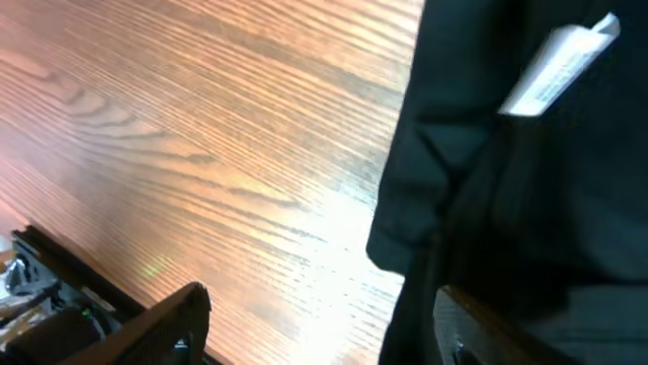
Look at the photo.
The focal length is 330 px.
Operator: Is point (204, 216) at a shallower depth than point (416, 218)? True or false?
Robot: false
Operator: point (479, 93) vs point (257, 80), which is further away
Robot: point (257, 80)
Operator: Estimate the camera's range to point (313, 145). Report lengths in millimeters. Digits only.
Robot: 207
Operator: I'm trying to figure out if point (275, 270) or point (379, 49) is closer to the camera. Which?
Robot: point (379, 49)
